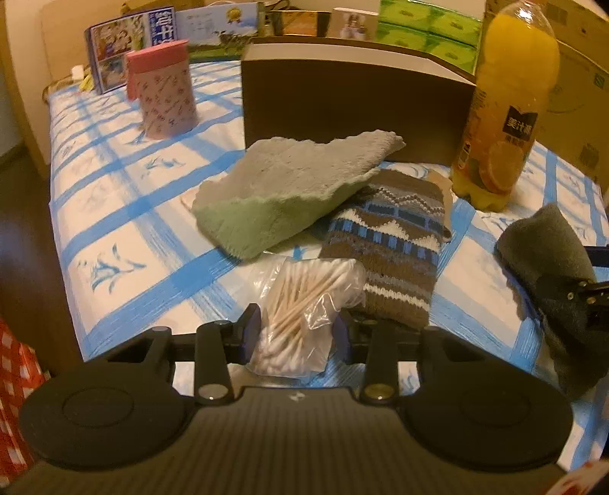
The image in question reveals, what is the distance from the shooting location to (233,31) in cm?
68.8

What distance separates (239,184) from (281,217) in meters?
0.057

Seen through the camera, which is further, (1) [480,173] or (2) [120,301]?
(1) [480,173]

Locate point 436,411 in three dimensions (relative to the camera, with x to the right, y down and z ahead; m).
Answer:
(0.030, 0.036, 0.047)

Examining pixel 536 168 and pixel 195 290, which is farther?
pixel 536 168

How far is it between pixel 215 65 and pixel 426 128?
27.49 inches

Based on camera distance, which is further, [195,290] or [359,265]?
[195,290]

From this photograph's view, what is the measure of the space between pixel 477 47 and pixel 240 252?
2.404 ft

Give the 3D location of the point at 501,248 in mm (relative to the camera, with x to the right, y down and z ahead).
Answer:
(193, 7, 219)

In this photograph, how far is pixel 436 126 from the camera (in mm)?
290

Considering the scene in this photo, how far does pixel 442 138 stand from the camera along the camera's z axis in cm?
30.4

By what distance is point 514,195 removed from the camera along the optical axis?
11.98 inches

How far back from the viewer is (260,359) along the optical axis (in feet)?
0.434

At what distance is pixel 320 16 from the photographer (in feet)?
2.086

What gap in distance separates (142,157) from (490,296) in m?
0.418

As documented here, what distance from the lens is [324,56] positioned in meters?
0.425

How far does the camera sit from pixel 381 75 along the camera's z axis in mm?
244

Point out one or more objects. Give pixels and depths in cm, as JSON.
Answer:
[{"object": "pink canister", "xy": [163, 89], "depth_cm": 31.5}, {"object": "orange juice bottle", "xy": [506, 102], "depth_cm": 19.7}, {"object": "pale green fluffy cloth", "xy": [281, 194], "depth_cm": 19.9}, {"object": "brown-and-blue knitted sock", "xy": [392, 247], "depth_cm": 20.4}, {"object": "dark brown box", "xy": [354, 110], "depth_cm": 27.4}, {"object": "blue-checked bedspread", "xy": [125, 213], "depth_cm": 24.8}]
